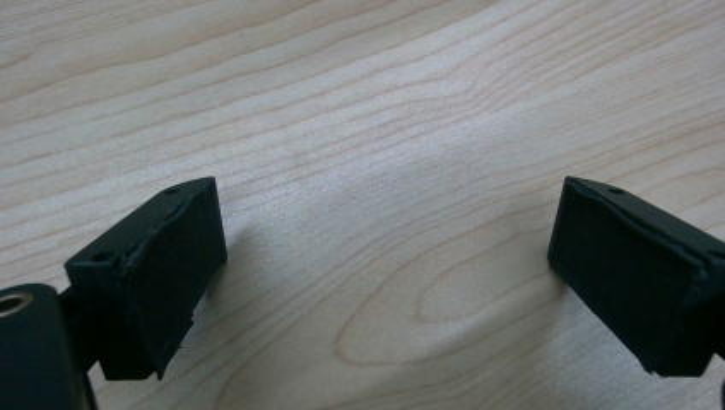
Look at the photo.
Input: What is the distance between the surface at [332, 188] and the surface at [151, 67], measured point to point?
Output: 7.8 cm
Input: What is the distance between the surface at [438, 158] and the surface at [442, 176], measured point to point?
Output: 0.6 cm
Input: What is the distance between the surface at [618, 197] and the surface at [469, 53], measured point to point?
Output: 7.6 cm
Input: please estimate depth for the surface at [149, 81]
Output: 12.3 cm
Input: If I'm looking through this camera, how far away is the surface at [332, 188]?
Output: 10.8 cm
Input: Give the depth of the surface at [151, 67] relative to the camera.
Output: 12.5 cm
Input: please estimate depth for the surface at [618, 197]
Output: 7.6 cm
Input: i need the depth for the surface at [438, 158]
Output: 11.3 cm
